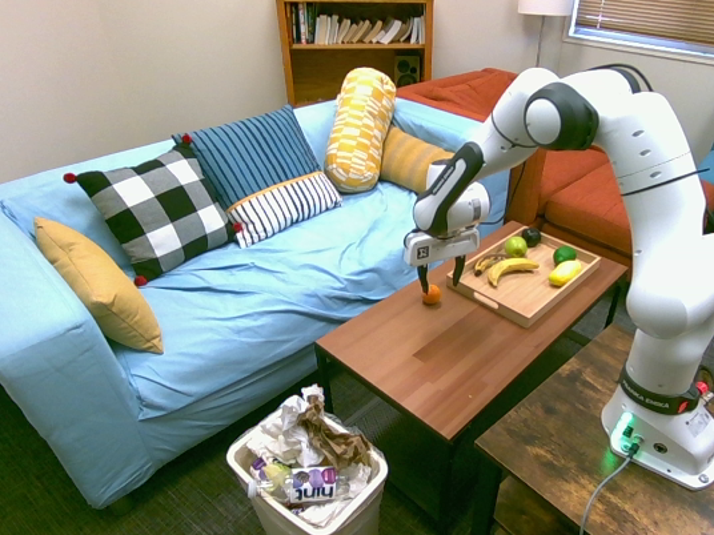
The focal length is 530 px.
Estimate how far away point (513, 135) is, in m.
0.946
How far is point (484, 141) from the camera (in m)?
0.989
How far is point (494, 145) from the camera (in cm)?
97.8
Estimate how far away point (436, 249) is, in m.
1.314
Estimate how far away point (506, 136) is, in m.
0.955
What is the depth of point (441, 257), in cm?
133.2
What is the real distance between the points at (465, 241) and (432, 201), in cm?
26.4
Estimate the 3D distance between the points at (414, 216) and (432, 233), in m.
0.055
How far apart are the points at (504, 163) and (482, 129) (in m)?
0.074
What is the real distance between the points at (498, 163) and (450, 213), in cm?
16.9
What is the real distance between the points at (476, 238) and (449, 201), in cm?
29.4
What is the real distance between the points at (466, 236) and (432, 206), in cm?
25.4
